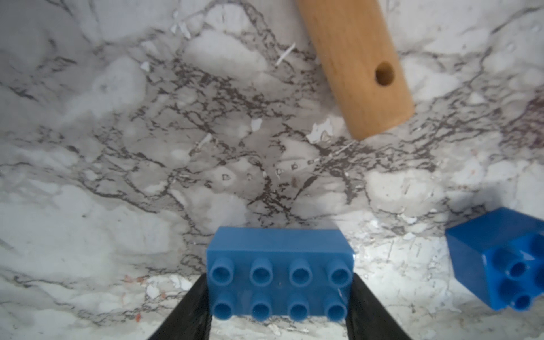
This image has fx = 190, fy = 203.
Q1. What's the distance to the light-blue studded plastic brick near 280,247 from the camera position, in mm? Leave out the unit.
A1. 82

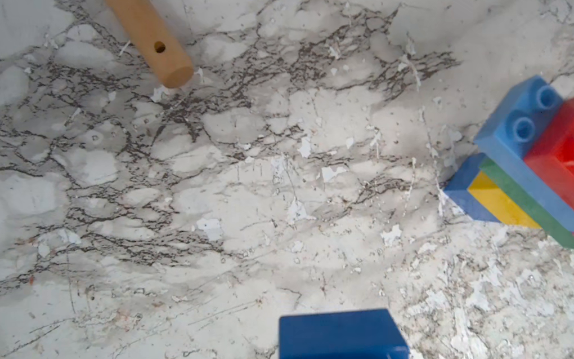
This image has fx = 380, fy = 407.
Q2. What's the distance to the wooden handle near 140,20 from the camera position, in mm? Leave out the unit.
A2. 243

